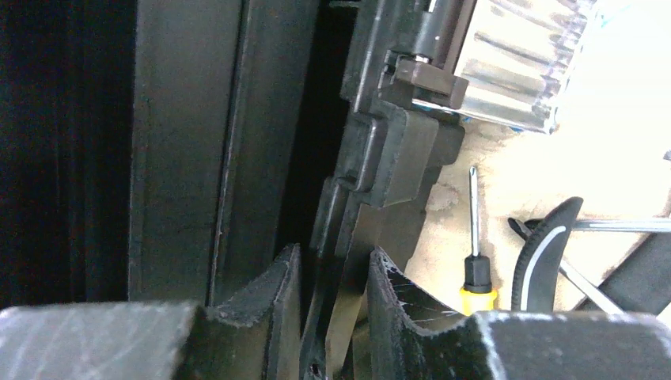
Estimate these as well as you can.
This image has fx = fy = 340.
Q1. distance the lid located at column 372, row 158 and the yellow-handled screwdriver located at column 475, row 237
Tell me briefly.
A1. About 4.2 in, straight-line.

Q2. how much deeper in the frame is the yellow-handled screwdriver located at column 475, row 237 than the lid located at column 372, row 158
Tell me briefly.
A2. The yellow-handled screwdriver located at column 475, row 237 sits 3.0 in further back.

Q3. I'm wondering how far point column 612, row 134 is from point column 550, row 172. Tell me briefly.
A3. Best guess: 1.1 in.

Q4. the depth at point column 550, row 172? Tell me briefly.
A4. 6.4 in or so.

